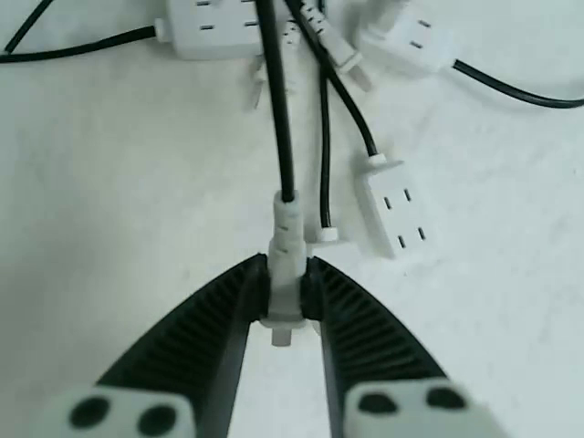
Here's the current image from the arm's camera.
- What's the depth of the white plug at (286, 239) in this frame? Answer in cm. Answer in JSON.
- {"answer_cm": 11.7}
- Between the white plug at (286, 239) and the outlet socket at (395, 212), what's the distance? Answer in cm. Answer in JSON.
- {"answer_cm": 11.5}
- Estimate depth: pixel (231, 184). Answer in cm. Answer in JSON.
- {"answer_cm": 22.4}
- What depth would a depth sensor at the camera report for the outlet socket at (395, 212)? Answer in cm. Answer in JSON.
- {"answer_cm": 21.6}
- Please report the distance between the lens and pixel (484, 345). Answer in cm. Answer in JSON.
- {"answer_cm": 24.1}
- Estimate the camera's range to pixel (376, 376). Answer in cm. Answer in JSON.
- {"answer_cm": 8.3}
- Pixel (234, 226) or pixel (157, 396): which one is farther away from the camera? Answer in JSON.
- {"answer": "pixel (234, 226)"}
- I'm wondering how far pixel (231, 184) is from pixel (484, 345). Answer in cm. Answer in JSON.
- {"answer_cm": 17.2}
